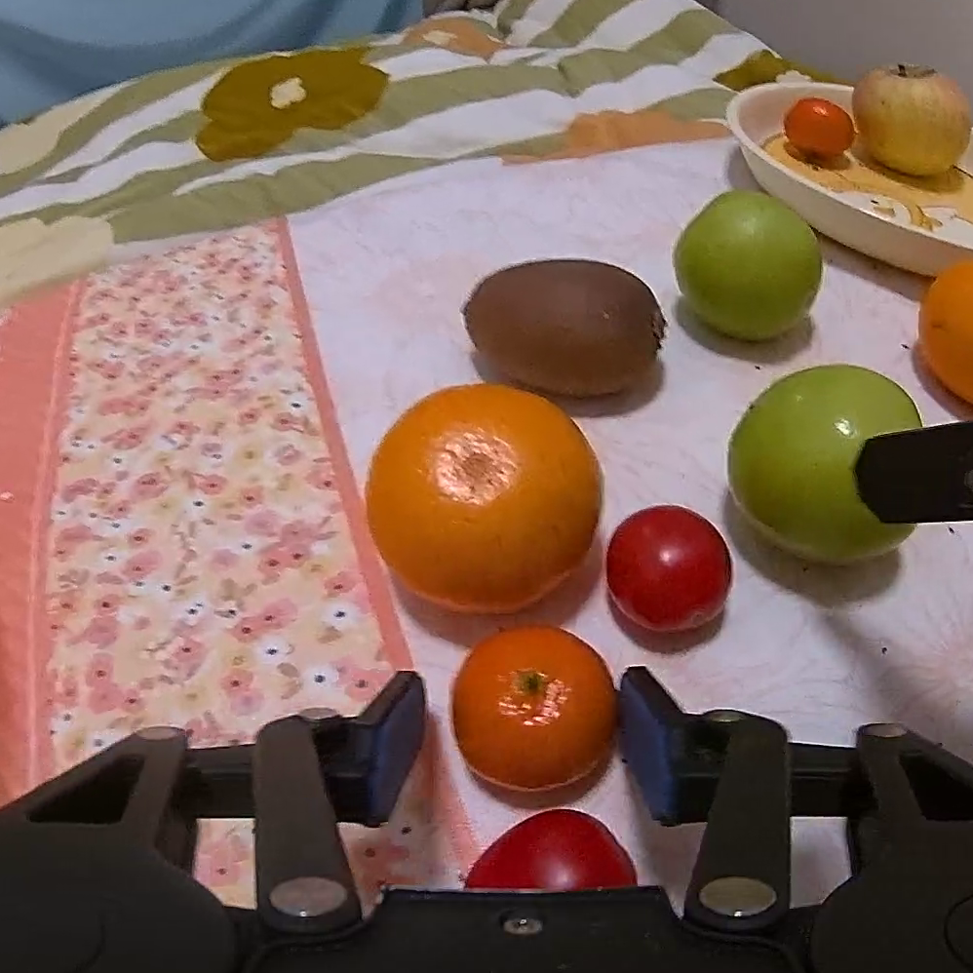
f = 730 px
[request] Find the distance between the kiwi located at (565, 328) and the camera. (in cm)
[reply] 21.4 cm
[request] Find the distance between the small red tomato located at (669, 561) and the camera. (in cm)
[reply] 17.0 cm
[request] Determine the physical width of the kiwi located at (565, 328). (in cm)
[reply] 6.3 cm
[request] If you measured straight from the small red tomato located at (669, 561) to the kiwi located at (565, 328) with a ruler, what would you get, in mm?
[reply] 84 mm
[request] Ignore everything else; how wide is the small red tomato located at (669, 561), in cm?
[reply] 3.1 cm
